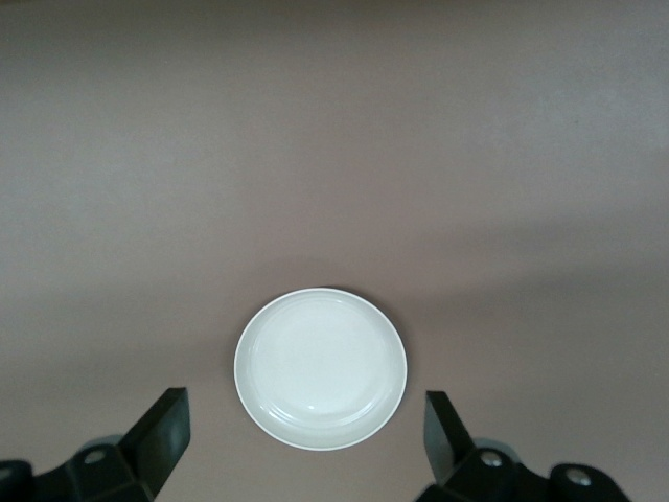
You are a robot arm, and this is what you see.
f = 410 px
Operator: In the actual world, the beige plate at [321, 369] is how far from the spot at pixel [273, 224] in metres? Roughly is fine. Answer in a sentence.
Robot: Measured point to point, the beige plate at [321, 369] and the spot at pixel [273, 224] are 0.18 meters apart.
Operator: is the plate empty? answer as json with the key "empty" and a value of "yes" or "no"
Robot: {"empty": "yes"}
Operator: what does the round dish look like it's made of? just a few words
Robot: glossy ceramic, maybe plastic
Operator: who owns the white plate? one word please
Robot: unknown
